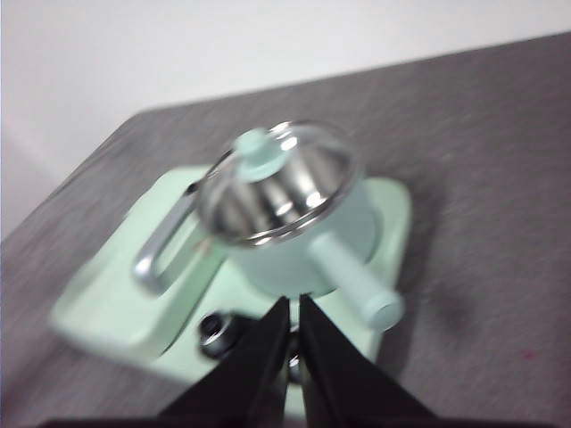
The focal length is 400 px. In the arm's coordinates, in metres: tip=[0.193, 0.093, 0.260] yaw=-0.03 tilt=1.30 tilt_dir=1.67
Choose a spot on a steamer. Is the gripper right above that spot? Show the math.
Steamer: pixel (294, 254)
Going straight down, the gripper lands: below the picture
Gap right in the picture ≈ -0.050 m
Gap up in the picture ≈ 0.153 m
Picture right, in the arm's axes = (cos(yaw), sin(yaw)) = (cos(-0.03), sin(-0.03)) = (1.000, -0.030)
Picture up, in the arm's axes = (-sin(yaw), cos(yaw)) = (0.030, 1.000)
Move = gap right · picture right + gap up · picture up = -0.050 · (1.000, -0.030) + 0.153 · (0.030, 1.000) = (-0.045, 0.154) m
Goal = tip + move = (0.193, 0.093) + (-0.045, 0.154) = (0.148, 0.247) m
Length of the move = √((-0.045)² + 0.154²) = 0.160 m
Lined up (within 0.02 m)? 0.160 ≥ 0.02, so no
